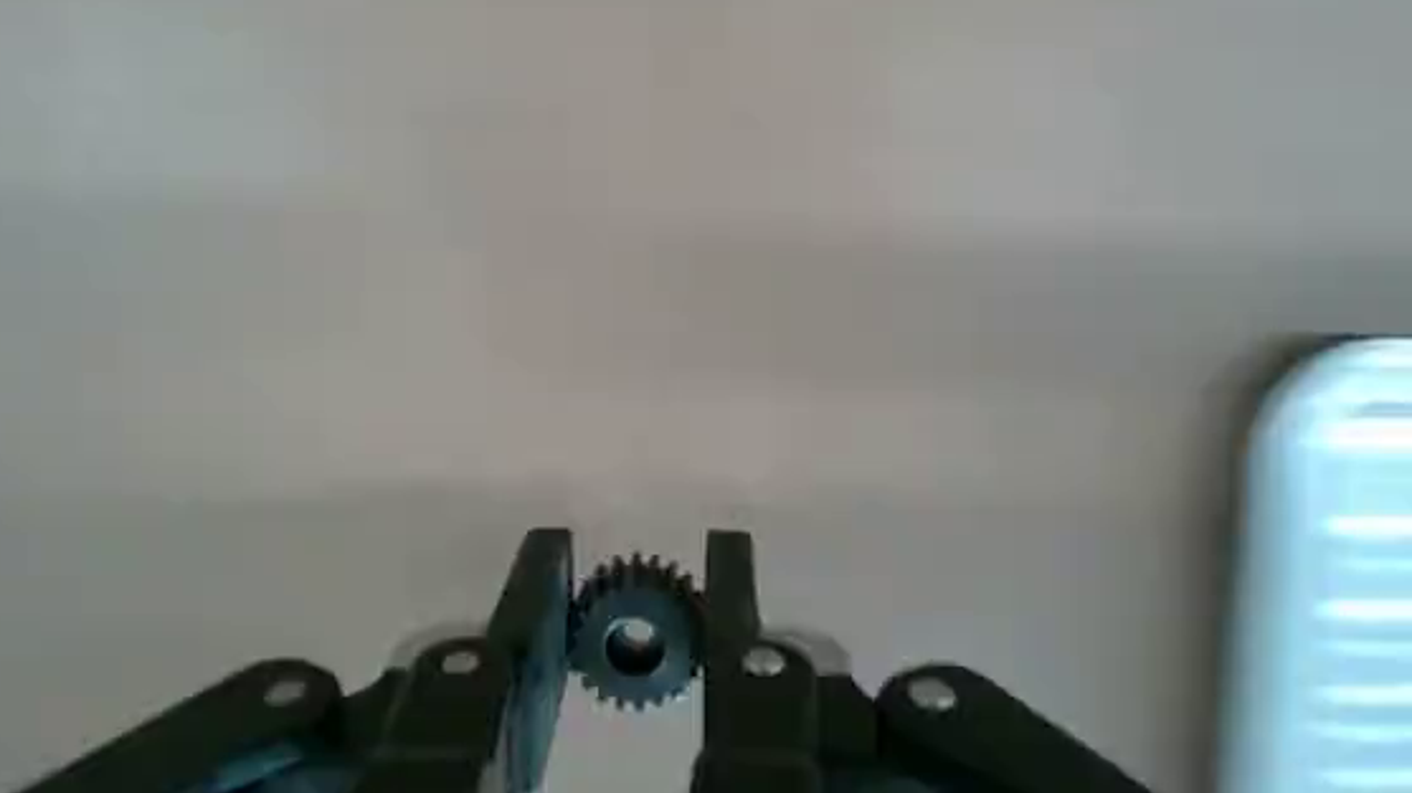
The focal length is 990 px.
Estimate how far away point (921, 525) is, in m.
0.214
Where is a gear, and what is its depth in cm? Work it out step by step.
Location: (635, 611)
Edge pixels: (635, 556), (635, 708)
Apparent size = 708 − 556 = 152 px
True size ≈ 2.3 cm
Depth = focal length × true size / apparent size = 990 × 2.3 / 152 = 15.0 cm
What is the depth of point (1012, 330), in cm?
21.3
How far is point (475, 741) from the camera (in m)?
0.093
